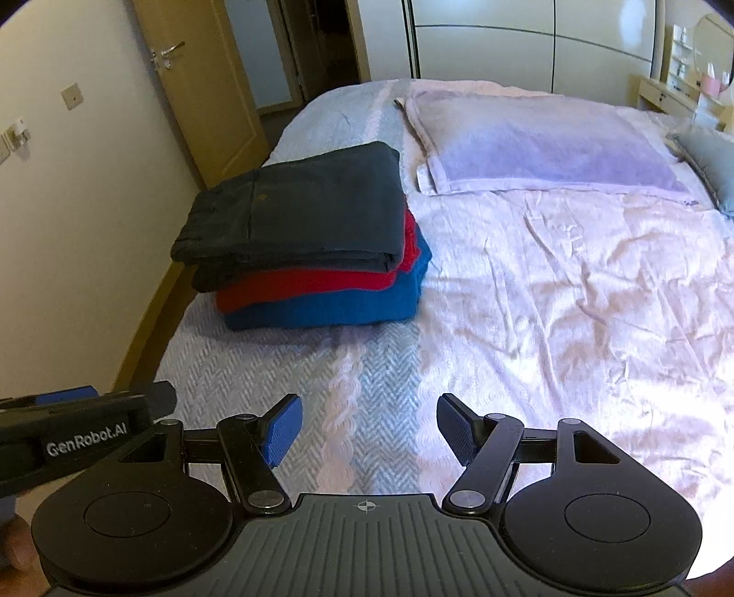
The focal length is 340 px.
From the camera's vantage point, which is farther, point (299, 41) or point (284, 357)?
point (299, 41)

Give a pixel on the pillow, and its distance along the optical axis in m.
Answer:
[545,147], 0.583 m

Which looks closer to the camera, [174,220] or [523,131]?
[523,131]

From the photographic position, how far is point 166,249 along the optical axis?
1.320m

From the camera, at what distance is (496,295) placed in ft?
1.530

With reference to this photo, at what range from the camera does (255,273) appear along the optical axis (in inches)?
15.76

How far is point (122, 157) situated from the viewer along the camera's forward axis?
0.929m

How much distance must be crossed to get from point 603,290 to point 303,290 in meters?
0.437

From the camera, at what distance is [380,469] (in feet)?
1.073

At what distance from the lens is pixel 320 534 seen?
0.047m

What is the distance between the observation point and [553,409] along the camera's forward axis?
1.140 feet

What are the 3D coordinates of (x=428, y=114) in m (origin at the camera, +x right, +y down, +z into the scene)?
(0.140, -0.468, 0.677)

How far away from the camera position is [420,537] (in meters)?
0.046

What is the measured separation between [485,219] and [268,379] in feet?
1.475

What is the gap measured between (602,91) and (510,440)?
255.5 centimetres

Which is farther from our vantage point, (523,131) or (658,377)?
(523,131)

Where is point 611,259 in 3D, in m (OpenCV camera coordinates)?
(0.404, -0.098, 0.456)

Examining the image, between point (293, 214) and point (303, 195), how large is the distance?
38mm
